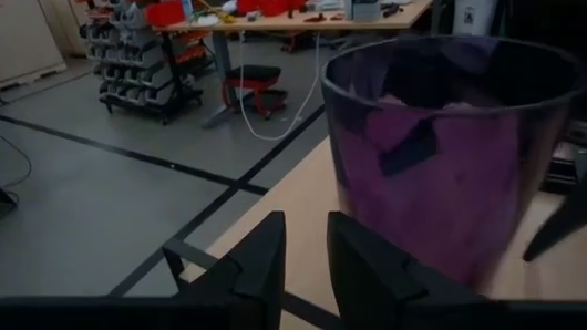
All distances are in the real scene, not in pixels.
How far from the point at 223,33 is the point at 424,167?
272.3 centimetres

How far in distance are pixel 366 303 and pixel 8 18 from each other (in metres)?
4.874

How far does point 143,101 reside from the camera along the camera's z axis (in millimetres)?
2821

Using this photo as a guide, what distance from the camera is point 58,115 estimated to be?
10.439ft

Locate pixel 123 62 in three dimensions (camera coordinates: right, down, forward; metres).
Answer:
(-1.309, -0.788, 2.702)

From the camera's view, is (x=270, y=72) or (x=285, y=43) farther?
(x=285, y=43)

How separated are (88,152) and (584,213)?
2874mm

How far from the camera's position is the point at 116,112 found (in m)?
3.101

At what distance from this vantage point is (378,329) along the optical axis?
0.068 metres

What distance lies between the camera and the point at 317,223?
30.0 centimetres

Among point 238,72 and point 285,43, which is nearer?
point 238,72

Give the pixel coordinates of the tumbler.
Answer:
(443, 156)

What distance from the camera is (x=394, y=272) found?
68 mm

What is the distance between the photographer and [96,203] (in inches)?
78.80

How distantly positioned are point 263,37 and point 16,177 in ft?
10.363

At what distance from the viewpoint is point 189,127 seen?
270.9 cm

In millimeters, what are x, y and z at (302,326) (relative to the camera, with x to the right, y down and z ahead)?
(6, 98, 218)

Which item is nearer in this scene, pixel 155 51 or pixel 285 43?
pixel 155 51
